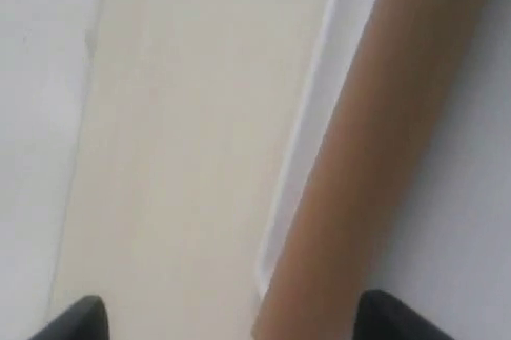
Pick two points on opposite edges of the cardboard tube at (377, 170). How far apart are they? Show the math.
Actual size: about 5.0 cm
Edges: (321, 147), (409, 183)
Size in pixels = sqrt((409 - 321)^2 + (183 - 147)^2) = 95 px
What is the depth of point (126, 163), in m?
0.468
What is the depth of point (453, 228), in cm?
27.6
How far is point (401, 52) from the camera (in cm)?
25.2
